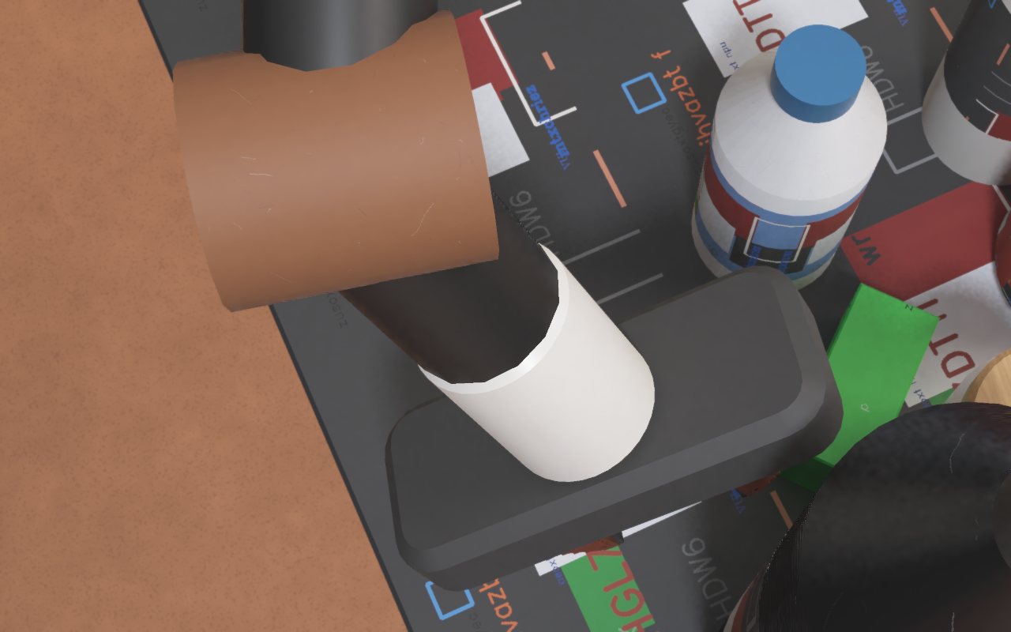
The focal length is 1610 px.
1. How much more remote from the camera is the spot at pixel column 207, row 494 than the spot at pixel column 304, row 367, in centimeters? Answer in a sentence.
Taking the spot at pixel column 304, row 367 as the reference, the spot at pixel column 207, row 494 is farther away by 78.7 centimetres.
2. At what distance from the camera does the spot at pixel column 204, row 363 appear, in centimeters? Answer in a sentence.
From where the picture was taken, the spot at pixel column 204, row 363 is about 147.5 centimetres away.
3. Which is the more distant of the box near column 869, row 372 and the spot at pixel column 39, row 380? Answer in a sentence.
Comparing the box near column 869, row 372 with the spot at pixel column 39, row 380, the object at greater depth is the spot at pixel column 39, row 380.
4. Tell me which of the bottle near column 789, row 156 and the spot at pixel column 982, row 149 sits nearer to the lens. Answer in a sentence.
Checking the bottle near column 789, row 156 against the spot at pixel column 982, row 149, the one with less depth is the bottle near column 789, row 156.
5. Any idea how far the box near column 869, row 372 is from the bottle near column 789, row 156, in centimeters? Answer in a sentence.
Measured point to point, the box near column 869, row 372 and the bottle near column 789, row 156 are 9.6 centimetres apart.
